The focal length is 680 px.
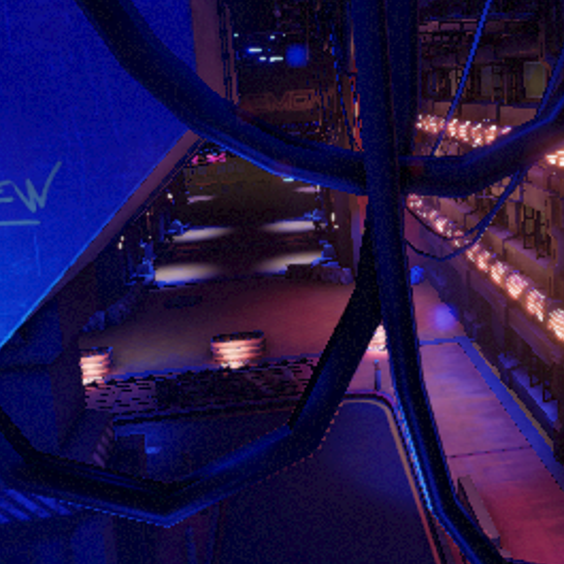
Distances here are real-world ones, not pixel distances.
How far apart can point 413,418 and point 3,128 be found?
10230mm

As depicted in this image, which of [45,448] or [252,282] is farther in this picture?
[252,282]

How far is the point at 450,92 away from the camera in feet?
101

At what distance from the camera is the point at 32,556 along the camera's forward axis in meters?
15.2

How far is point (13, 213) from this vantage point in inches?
425

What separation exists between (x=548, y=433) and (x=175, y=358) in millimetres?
16051

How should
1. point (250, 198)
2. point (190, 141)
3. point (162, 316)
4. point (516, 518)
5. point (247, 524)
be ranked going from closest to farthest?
1. point (190, 141)
2. point (516, 518)
3. point (247, 524)
4. point (162, 316)
5. point (250, 198)

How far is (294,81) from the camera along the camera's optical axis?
37837 mm

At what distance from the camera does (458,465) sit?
20461 millimetres

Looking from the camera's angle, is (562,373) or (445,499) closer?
(445,499)

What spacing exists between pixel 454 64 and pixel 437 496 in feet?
89.3

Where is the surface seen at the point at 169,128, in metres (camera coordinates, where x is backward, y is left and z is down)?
(-10.43, 1.69, -2.40)

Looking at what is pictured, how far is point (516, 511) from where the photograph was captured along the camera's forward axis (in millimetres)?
18115

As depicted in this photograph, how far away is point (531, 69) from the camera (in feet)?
66.3

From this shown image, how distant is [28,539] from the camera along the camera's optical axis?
50.2 feet

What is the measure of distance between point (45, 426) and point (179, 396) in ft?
36.4

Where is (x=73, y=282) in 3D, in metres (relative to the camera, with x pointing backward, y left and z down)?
(-15.29, 4.34, -0.15)

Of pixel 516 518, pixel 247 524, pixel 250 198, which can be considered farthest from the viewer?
pixel 250 198

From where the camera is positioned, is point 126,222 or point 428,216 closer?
point 126,222

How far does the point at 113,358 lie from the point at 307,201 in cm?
3917

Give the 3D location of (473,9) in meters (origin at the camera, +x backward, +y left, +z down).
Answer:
(-24.93, -7.60, -10.81)

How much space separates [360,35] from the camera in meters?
1.35

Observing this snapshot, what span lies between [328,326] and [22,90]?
23.7 metres
